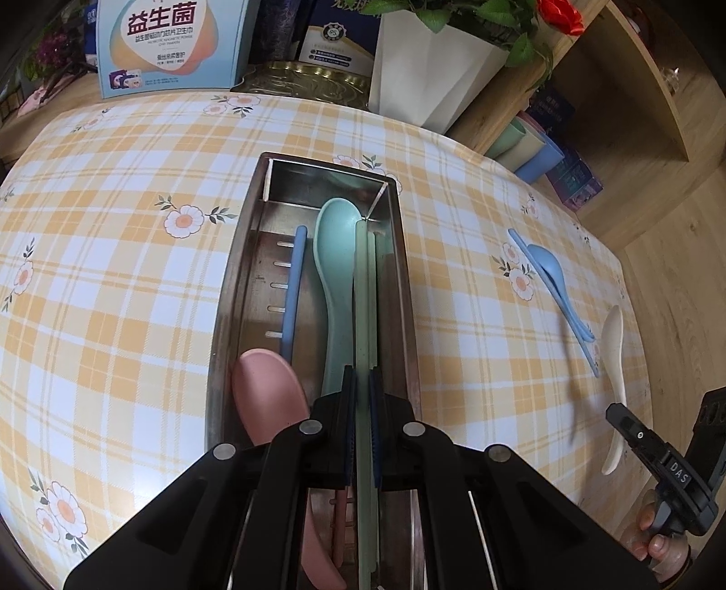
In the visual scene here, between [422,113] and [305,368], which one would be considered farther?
[422,113]

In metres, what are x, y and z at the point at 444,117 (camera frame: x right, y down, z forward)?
(0.110, -0.244, 0.300)

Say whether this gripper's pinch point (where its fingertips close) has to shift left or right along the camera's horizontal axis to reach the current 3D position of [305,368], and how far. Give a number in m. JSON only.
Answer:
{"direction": "left", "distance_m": 0.032}

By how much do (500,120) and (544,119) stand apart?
40.3cm

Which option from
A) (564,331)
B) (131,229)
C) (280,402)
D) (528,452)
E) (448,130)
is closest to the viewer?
(280,402)

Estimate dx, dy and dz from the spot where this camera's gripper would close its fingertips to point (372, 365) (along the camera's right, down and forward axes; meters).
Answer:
(0.006, -0.004, 0.003)

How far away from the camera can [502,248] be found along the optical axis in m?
0.272

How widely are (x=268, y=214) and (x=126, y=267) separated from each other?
11.1 centimetres

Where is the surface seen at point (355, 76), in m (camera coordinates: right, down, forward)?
(-0.012, -0.423, 0.401)

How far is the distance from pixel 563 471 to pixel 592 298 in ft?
0.927

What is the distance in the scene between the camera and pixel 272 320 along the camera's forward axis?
0.159m

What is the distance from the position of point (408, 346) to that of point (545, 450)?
18.9 cm

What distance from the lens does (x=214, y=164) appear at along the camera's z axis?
0.632 feet

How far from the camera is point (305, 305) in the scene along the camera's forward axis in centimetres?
17.0

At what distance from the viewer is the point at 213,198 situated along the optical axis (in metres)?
0.180

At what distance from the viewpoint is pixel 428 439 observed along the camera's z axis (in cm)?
7.5

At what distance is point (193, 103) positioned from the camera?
0.219 m

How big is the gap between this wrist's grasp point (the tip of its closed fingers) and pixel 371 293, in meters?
0.046

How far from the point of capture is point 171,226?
159 mm

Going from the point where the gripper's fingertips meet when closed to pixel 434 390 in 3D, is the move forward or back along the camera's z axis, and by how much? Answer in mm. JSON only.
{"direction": "forward", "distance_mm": 46}

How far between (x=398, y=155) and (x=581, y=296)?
1.046 ft

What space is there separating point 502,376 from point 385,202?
16.3 centimetres

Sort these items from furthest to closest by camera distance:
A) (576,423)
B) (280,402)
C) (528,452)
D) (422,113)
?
(422,113)
(576,423)
(528,452)
(280,402)

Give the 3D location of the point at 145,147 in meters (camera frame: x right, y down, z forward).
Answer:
(-0.207, -0.147, 0.176)

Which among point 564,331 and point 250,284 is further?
point 564,331

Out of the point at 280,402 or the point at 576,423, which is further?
the point at 576,423

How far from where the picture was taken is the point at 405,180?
0.261 m
